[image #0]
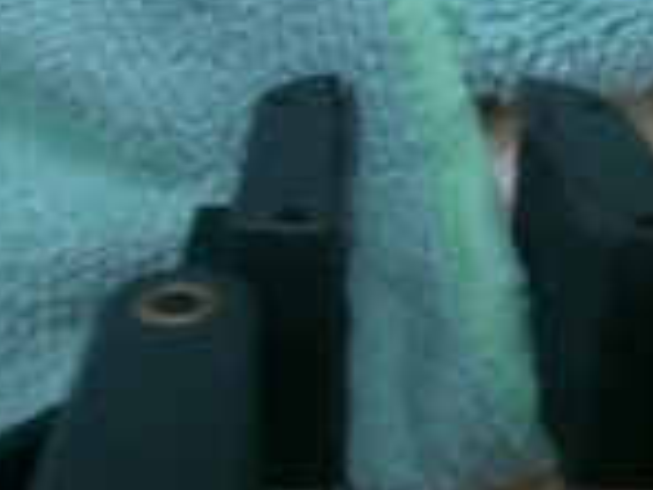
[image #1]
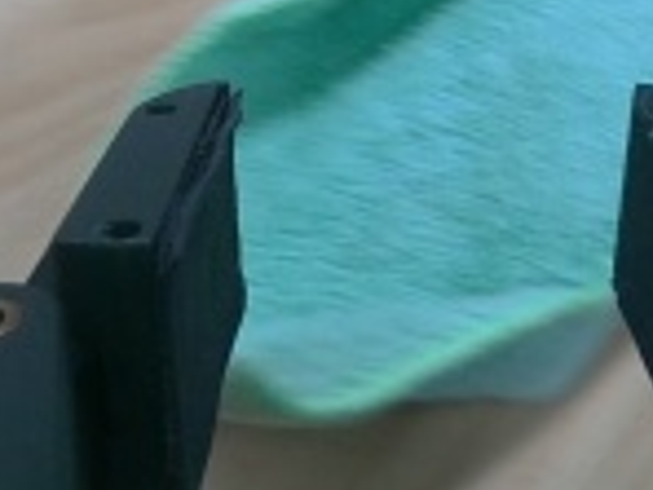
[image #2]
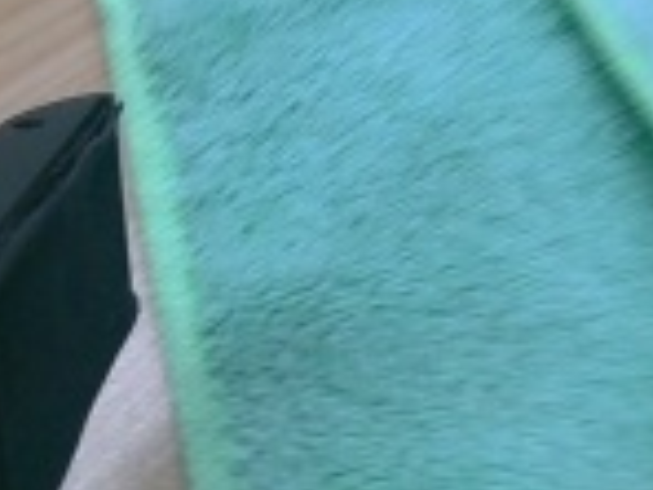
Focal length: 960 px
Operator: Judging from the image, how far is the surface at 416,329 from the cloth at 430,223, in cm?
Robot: 2.0 cm
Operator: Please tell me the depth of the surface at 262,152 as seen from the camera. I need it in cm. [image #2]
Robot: 16.9 cm
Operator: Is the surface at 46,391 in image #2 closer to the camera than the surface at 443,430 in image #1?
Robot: Yes
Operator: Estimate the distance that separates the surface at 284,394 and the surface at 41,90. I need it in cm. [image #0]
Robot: 4.4 cm
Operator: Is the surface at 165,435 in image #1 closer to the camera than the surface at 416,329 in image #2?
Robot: Yes
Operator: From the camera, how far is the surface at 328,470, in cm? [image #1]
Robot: 16.0 cm
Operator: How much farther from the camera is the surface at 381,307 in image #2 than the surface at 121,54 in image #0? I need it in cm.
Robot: 5.9 cm
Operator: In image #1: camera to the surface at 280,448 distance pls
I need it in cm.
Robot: 16.1 cm
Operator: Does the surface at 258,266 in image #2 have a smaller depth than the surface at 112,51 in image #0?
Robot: No
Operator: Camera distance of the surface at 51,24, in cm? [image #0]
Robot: 9.9 cm
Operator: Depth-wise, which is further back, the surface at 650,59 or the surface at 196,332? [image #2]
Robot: The surface at 650,59
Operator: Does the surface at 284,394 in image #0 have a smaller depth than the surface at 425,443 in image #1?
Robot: Yes
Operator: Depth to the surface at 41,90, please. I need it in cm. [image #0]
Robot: 9.9 cm
